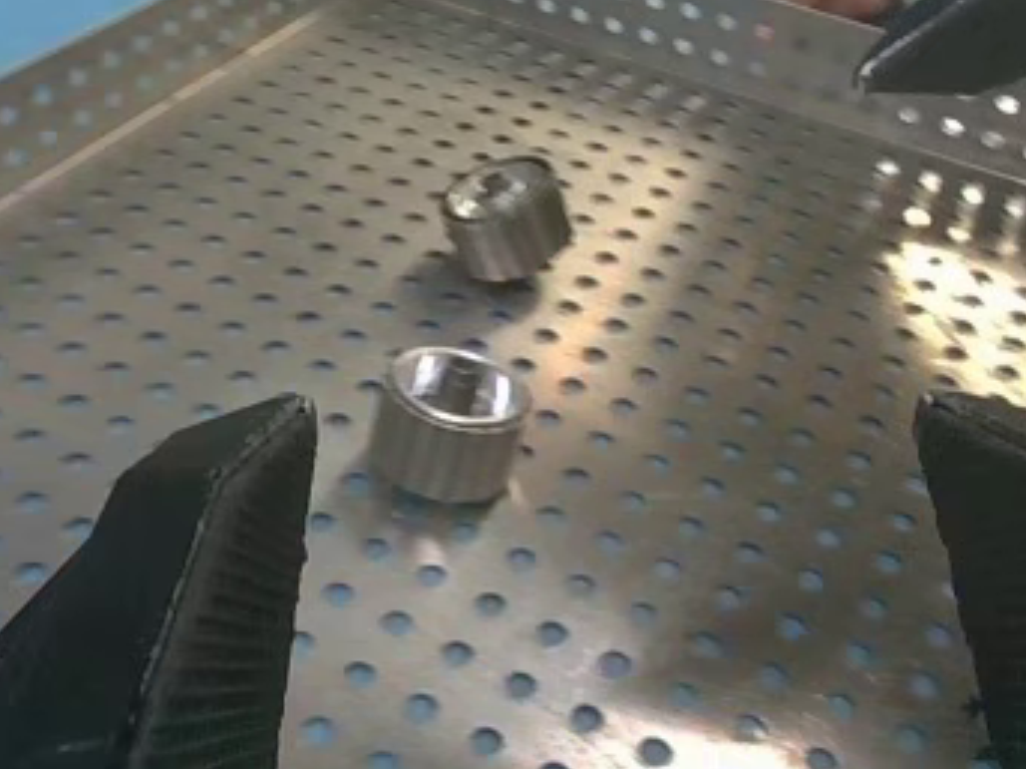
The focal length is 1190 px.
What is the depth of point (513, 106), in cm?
41.7
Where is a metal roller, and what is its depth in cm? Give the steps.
Pixel: (450, 414)
Opposite edges: (427, 495), (468, 354)
Size in the image = sqrt((468 - 427)^2 + (495 - 354)^2) = 147 px
Physical size: about 3.3 cm
Distance = focal length * physical size / size in the image = 1190 * 3.3 / 147 = 26.7 cm
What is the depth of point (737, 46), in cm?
42.8
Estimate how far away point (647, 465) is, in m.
0.284
